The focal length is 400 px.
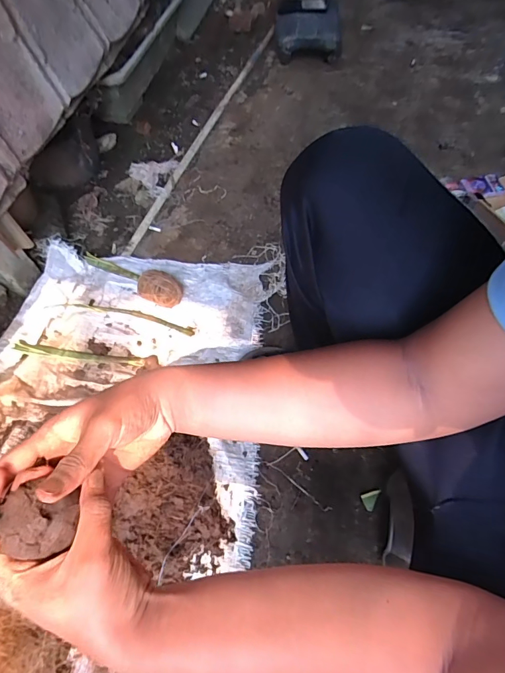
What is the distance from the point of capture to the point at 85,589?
277 mm

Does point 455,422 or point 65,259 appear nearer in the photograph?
point 455,422

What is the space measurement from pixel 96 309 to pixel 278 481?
0.531 metres

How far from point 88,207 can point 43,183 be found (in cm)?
14.5

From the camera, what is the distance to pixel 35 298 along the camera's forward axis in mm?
897

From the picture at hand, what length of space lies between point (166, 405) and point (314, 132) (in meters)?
1.093

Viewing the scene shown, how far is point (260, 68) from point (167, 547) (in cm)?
139.0

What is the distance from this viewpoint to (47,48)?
0.739m

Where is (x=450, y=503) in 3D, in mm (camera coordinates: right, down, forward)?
(193, 163, 392)

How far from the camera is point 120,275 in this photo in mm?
923

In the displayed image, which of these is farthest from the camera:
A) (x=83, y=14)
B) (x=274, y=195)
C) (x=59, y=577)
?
(x=274, y=195)

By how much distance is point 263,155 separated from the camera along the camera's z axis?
1.115m

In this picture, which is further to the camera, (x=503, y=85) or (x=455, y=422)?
(x=503, y=85)

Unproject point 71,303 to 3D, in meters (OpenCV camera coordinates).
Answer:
(-0.398, -0.073, 0.881)

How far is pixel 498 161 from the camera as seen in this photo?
40.40 inches

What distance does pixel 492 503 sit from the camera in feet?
1.214

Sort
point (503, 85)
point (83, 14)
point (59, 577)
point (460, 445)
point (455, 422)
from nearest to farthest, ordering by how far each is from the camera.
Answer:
point (59, 577) → point (455, 422) → point (460, 445) → point (83, 14) → point (503, 85)

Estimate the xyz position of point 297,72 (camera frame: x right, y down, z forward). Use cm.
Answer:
(13.9, -82.3, 125.2)

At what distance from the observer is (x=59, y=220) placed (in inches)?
37.94

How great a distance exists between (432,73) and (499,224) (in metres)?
0.673

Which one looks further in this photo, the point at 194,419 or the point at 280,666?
the point at 194,419

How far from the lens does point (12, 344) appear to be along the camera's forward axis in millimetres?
829

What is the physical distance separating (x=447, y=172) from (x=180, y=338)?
77.8 cm
